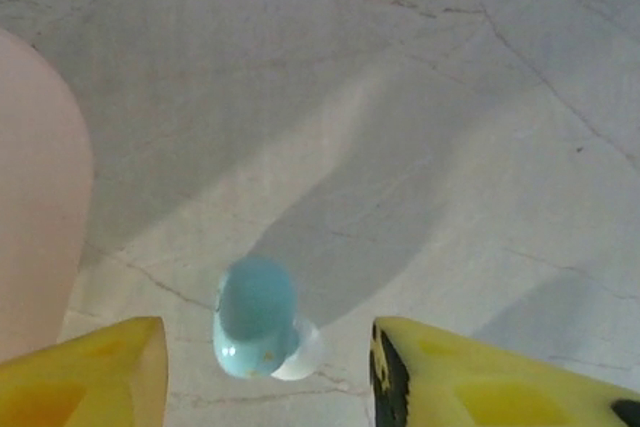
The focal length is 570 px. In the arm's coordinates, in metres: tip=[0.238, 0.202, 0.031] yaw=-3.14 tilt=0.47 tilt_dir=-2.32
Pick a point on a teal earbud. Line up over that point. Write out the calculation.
Teal earbud: pixel (257, 321)
Spot straight below the gripper: (250, 322)
Error right in the image: about 0.001 m
Error up in the image: about 0.000 m
Image right, in the arm's axes = (cos(yaw), sin(yaw)) = (cos(-3.14), sin(-3.14)) = (-1.000, -0.002)
Image up, in the arm's axes = (-sin(yaw), cos(yaw)) = (0.002, -1.000)
Move = error right * image right + error up * image up = 0.001 * (-1.000, -0.002) + 0.000 * (0.002, -1.000) = (-0.001, 0.000) m
Goal = tip + move = (0.238, 0.202) + (-0.001, 0.000) = (0.237, 0.202) m
Length of the move = sqrt((-0.001)^2 + 0.000^2) = 0.001 m
Lined up before the move (within 0.02 m)? 0.001 < 0.02, so yes
